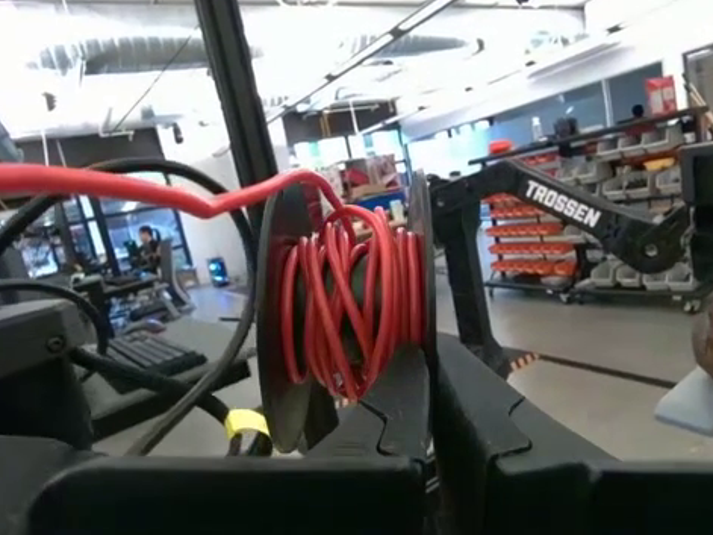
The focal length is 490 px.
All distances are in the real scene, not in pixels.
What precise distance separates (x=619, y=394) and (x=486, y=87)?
371.9 centimetres

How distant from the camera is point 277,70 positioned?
185.32 inches

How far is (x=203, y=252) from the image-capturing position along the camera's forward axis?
15.808ft

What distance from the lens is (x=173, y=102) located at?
4832 millimetres

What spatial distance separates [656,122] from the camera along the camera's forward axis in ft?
9.096

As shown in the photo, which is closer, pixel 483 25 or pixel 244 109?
pixel 244 109

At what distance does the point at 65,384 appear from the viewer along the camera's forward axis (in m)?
0.208

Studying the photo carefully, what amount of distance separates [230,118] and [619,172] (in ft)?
10.385

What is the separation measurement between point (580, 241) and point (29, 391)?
3.651m

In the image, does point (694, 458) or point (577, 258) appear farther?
point (577, 258)

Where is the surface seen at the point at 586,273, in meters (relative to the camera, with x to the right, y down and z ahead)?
(1.646, 0.042, 3.407)

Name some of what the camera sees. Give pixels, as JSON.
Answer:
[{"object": "cord", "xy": [348, 305]}]

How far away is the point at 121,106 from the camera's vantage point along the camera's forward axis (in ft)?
15.514

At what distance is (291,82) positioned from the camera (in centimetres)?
478.0

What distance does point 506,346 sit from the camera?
9.949 feet

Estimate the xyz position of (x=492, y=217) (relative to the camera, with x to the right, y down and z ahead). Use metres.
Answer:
(1.137, -0.416, 4.030)

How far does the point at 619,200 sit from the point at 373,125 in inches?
105.74

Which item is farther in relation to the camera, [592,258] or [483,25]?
[483,25]
